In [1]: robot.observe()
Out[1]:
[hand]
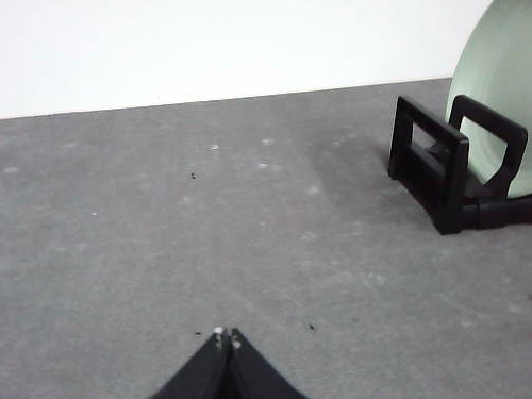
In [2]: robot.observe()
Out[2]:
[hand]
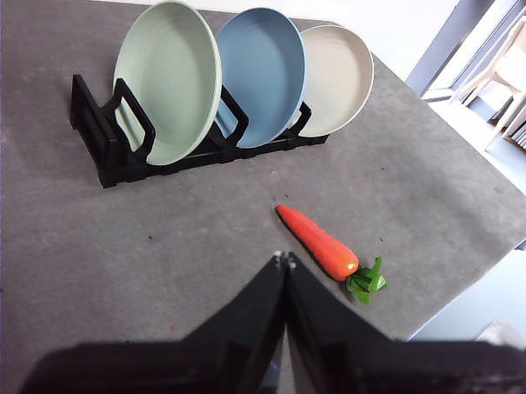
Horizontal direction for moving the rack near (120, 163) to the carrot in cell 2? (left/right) Right
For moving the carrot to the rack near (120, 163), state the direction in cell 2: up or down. Up
